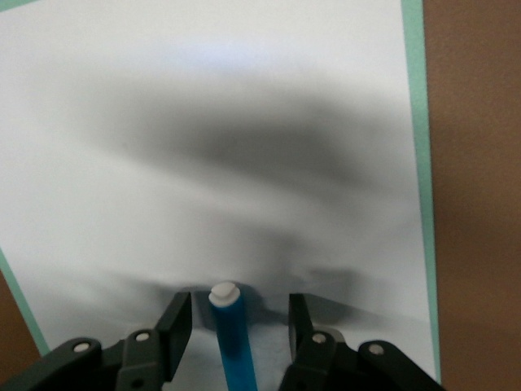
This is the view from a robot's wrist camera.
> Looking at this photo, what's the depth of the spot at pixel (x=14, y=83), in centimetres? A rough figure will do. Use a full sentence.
In camera coordinates, the spot at pixel (x=14, y=83) has a depth of 14 cm.
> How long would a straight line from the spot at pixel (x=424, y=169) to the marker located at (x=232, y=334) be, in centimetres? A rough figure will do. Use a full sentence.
The distance from the spot at pixel (x=424, y=169) to the marker located at (x=232, y=334) is 12 cm.
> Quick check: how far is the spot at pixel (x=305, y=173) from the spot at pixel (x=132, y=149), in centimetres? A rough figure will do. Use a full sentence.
The estimated distance from the spot at pixel (x=132, y=149) to the spot at pixel (x=305, y=173) is 8 cm.
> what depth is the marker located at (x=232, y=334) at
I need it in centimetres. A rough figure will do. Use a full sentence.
In this image, the depth of the marker located at (x=232, y=334) is roughly 15 cm.
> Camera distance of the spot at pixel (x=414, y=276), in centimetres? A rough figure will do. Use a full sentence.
In this image, the depth of the spot at pixel (x=414, y=276) is roughly 15 cm.
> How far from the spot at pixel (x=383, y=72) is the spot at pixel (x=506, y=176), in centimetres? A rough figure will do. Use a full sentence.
The estimated distance from the spot at pixel (x=383, y=72) to the spot at pixel (x=506, y=176) is 7 cm.
